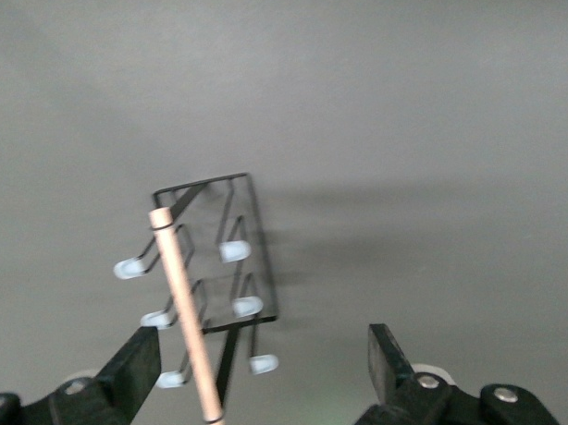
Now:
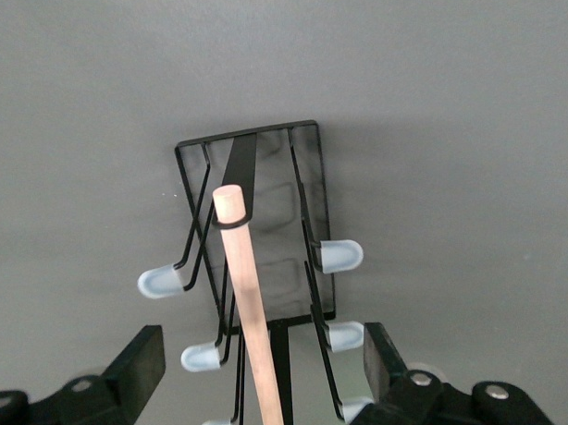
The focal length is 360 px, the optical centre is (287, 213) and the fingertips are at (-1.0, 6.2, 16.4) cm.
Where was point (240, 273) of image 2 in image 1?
[174, 268]
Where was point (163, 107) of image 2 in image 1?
[145, 168]
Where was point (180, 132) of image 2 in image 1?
[157, 183]
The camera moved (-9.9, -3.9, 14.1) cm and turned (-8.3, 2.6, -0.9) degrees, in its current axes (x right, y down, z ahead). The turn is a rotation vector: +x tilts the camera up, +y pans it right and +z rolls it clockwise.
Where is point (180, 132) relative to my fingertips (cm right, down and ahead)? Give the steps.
Match in image 1: (157, 183)
Lens distortion: small
Without the rotation = (157, 183) rotated by (8.3, -2.6, 0.9) degrees = (136, 126)
Shift in x = 136 - 180 = -44 px
Pixels from centre = 136 - 287 = -151 px
Depth = (focal length * move right - pixels from centre * move ahead) / shift = (360 * (-9.9) - (-151) * 14.1) / (-44) = (-3564 - (-2129.1)) / (-44) = -1434.9 / (-44) = 32.6 cm
Right of the camera = (x - centre x) * depth / focal length = (180 - 287) * 32.6 / 360 = -9.7 cm
Down from the camera = (y - centre y) * depth / focal length = (132 - 213) * 32.6 / 360 = -7.3 cm
Offset = (right, down, depth) - fingertips = (-9.7, -7.3, 32.6) - (-1.0, 6.2, 16.4) = (-8.7, -13.5, 16.2) cm
Between the fingers? no
